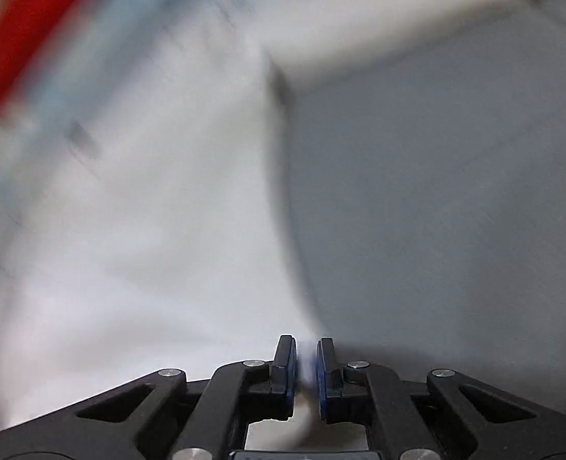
- Depth of the spot at (198, 81) from the viewer in metres? Leave out the unit.
= 0.439
- distance from the spot at (198, 81) to the spot at (236, 85) in metres? Leave out the unit.
= 0.076
- Taking depth into account, what's the distance between the spot at (166, 11) and the spot at (330, 31) in metres? Leave out the unit.
= 0.435
- Which one's nearer, the spot at (236, 85) or the spot at (424, 52)?
= spot at (424, 52)
- What distance separates the spot at (523, 381) from the camera in metres? Leave out the unit.
= 0.163
